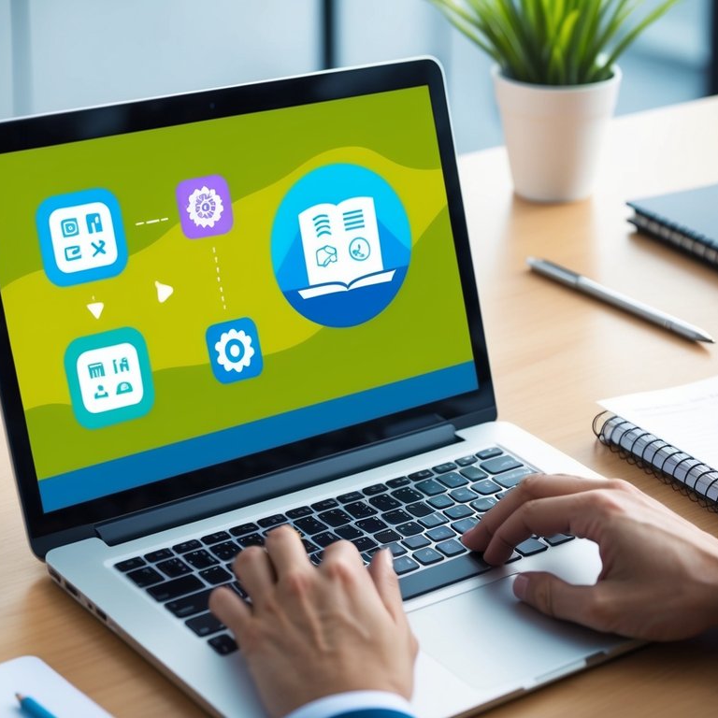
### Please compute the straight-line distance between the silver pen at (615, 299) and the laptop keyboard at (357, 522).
I'd say 36 cm.

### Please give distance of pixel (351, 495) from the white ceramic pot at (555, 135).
I get 51 cm.

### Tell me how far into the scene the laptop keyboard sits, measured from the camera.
Its depth is about 112 cm.

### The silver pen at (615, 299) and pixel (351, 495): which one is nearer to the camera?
It looks like pixel (351, 495) is nearer.

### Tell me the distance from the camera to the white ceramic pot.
Depth: 156 cm.

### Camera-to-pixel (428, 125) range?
121 cm from the camera.

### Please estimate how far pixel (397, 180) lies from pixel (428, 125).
The distance is about 4 cm.

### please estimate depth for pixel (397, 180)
Maybe 120 cm.

